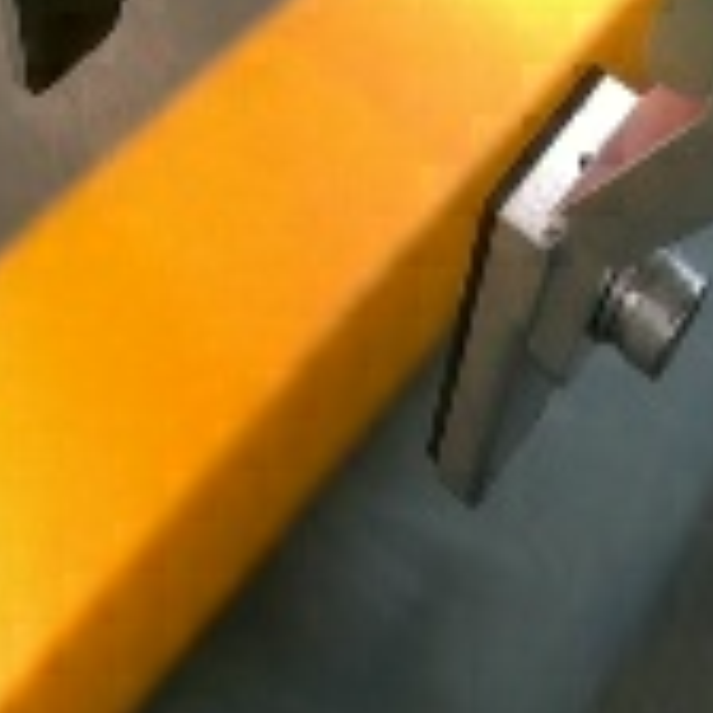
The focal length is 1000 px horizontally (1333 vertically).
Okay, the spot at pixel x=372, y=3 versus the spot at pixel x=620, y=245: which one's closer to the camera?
spot at pixel x=620, y=245

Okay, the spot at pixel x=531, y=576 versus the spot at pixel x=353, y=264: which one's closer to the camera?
spot at pixel x=353, y=264

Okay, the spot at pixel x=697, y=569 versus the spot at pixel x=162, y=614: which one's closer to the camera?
spot at pixel x=162, y=614

